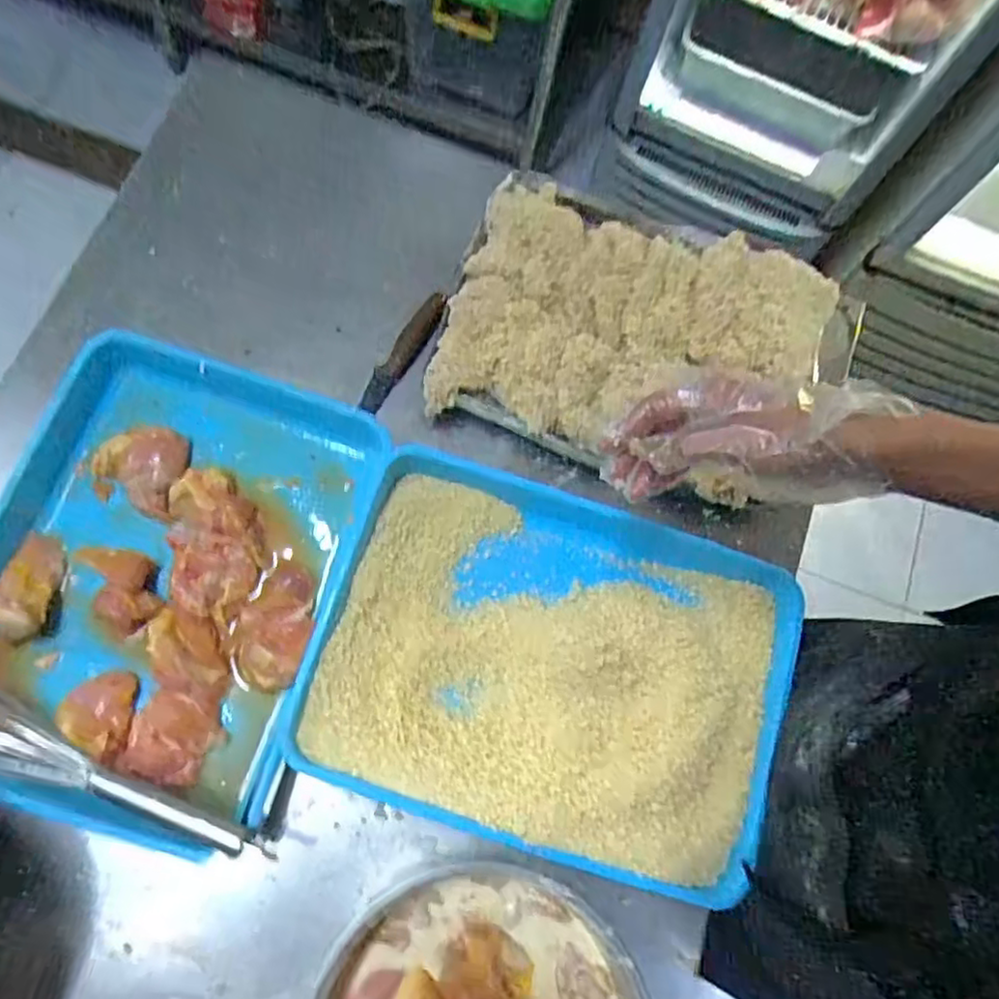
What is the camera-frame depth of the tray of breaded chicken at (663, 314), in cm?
68.0
